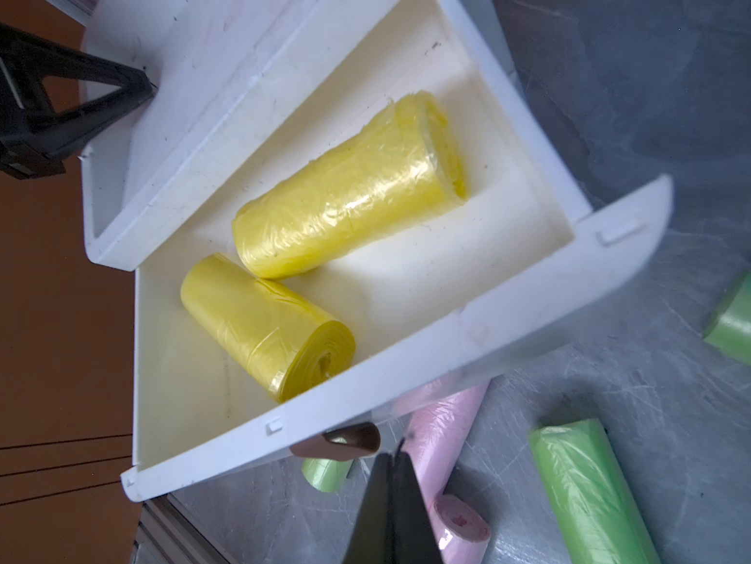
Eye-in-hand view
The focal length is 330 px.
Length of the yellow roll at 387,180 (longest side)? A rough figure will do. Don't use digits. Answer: Thirteen centimetres
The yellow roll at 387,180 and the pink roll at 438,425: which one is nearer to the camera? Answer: The yellow roll
